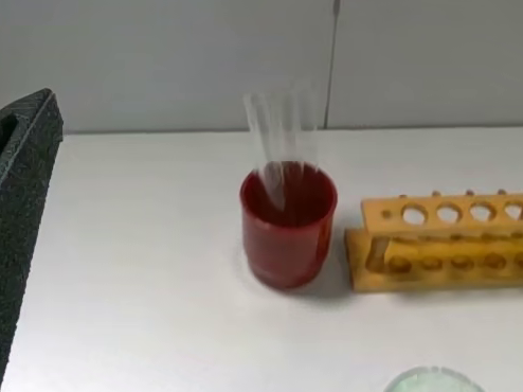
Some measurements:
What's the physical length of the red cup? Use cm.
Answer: Approx. 10.9 centimeters
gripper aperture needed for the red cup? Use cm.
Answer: Approx. 7.7 centimeters
